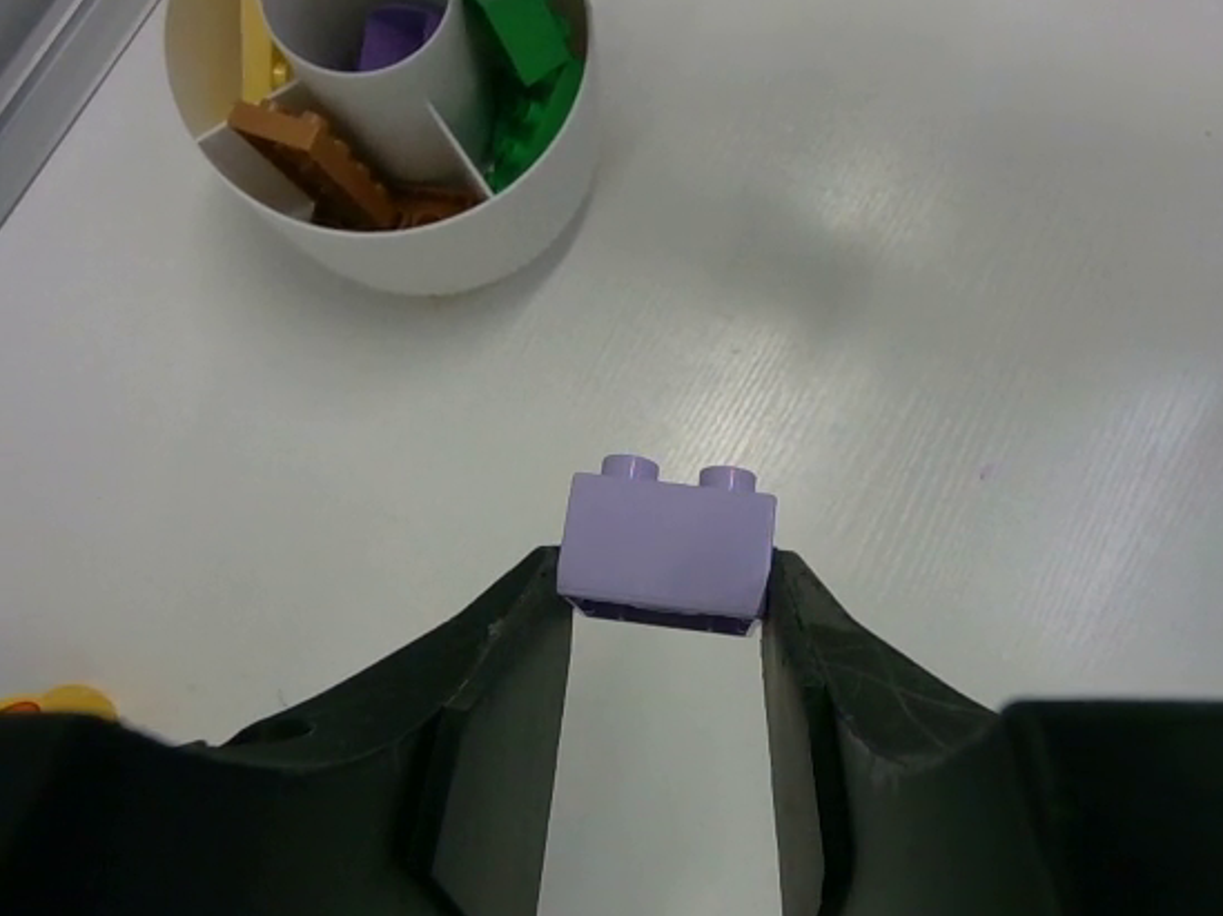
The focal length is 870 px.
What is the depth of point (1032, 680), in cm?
37.6
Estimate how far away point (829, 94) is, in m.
0.402
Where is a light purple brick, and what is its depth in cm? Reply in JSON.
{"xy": [669, 544], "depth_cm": 12.9}
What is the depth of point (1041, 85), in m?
0.408
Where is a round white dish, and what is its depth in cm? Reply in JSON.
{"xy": [424, 250], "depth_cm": 30.6}
